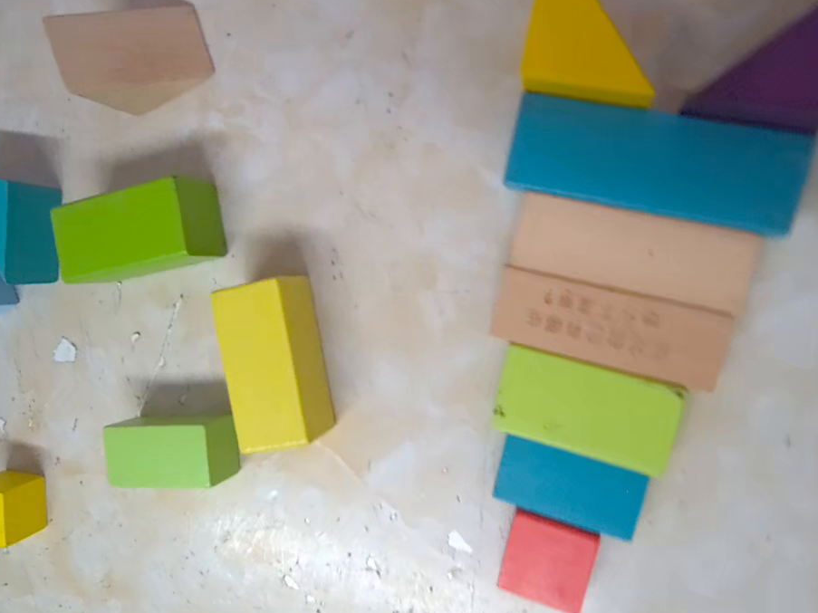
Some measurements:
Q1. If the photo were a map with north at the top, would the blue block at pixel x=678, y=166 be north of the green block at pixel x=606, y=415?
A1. yes

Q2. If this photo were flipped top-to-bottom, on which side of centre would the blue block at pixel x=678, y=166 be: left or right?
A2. right

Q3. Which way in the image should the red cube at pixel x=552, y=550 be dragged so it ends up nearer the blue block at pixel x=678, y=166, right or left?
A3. right

